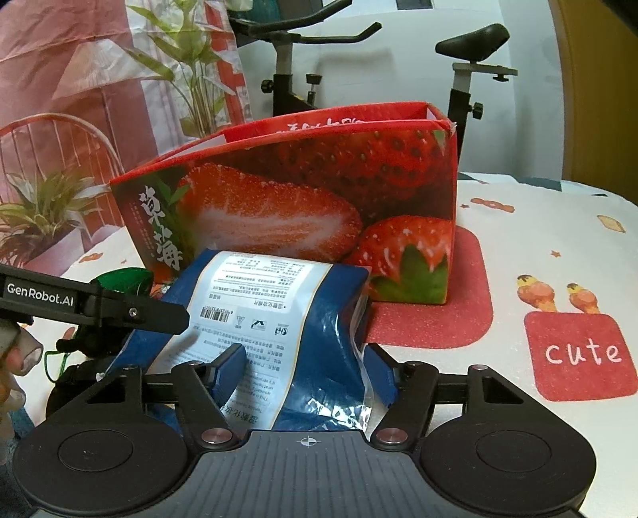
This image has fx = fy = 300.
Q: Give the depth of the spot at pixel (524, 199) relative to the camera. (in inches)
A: 12.5
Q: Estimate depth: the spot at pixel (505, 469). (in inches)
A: 1.6
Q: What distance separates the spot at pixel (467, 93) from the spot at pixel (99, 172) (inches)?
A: 37.8
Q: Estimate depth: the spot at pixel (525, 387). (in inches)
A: 5.1
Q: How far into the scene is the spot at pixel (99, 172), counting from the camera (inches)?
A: 18.5
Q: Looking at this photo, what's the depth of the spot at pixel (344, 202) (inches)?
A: 7.1
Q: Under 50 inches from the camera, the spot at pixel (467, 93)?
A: yes
